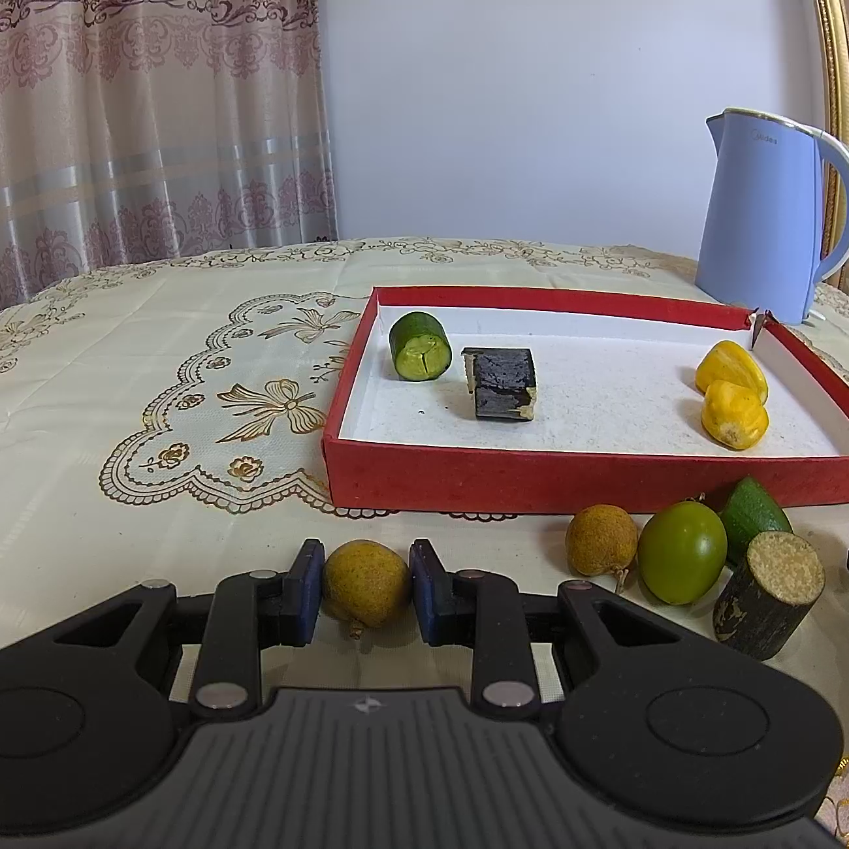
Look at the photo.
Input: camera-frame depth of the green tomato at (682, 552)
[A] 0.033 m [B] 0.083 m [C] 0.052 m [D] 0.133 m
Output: [D]
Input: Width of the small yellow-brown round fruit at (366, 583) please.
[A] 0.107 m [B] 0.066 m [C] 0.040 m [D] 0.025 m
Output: [D]
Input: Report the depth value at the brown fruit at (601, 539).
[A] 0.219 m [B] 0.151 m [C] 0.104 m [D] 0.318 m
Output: [B]
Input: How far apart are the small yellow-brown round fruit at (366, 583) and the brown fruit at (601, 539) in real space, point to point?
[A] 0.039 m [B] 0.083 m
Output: [B]
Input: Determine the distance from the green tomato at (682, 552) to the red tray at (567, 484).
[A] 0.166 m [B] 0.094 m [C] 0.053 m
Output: [C]
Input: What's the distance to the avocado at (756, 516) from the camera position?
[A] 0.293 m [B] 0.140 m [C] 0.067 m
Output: [B]
